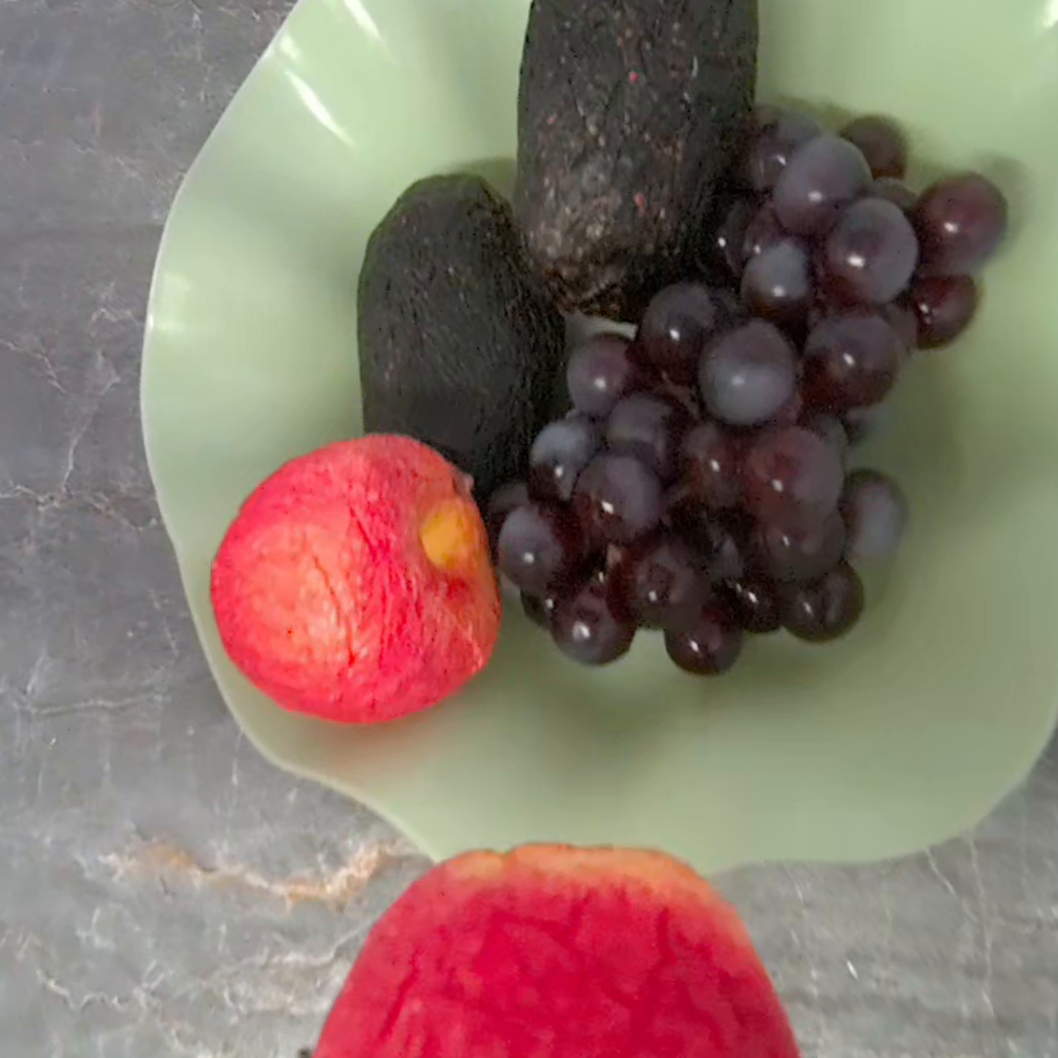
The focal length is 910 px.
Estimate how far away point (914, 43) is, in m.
0.199
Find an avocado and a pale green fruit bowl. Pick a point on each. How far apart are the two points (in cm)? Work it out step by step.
Avocado: pixel (649, 8), depth ≈ 17.8 cm
Pale green fruit bowl: pixel (955, 8), depth ≈ 19.1 cm
Gap in the image plane ≈ 6.6 cm
Depth gap = 19.1 − 17.8 = 1.3 cm
Straight-line distance = √(gap in the image plane² + depth gap²) = √(6.6² + 1.3²) = 6.7 cm
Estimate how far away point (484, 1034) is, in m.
0.075
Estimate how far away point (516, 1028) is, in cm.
7.4
